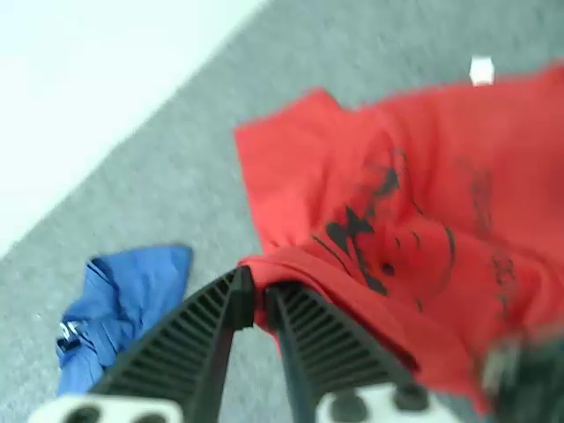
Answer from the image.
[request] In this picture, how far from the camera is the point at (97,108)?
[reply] It's roughly 44.7 centimeters from the lens.
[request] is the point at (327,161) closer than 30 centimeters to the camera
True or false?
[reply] false
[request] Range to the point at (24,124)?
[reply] About 41.9 centimeters.
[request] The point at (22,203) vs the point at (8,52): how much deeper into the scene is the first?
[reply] Around 12.0 centimeters deeper.
